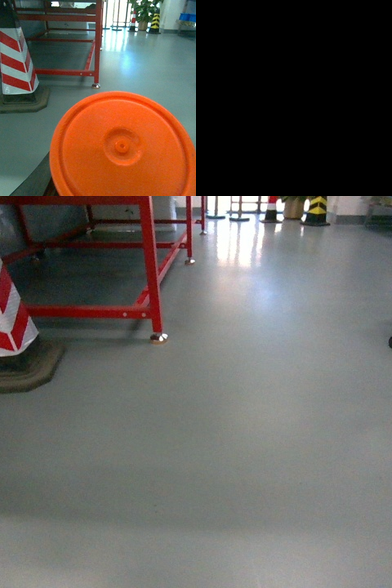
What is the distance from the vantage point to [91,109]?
0.214ft

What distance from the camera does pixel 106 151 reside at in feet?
0.21

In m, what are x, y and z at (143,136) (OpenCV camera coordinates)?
(0.018, 0.015, 0.064)

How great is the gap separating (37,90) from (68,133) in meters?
1.32

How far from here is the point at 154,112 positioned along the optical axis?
0.07m

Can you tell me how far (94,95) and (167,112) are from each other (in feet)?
0.10

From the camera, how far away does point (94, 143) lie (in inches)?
2.52

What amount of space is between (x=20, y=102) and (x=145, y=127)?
1196 millimetres

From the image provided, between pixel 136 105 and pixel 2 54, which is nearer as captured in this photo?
pixel 136 105

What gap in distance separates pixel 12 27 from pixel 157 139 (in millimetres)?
1124

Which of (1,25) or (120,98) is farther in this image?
(1,25)

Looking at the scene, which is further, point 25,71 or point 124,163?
point 25,71

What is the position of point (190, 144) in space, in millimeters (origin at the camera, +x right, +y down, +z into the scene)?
(36, 18, 64)

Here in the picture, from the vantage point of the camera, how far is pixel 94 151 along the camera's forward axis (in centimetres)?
6.4

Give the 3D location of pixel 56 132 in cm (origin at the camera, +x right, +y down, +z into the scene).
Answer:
(-1.6, 1.3, 6.4)

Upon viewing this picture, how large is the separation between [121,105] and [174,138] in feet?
0.08

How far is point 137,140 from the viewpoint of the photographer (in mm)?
64

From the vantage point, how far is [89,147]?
64 millimetres

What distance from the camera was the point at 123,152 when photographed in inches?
2.53

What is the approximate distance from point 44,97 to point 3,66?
1.114ft

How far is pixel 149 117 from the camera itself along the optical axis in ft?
0.21
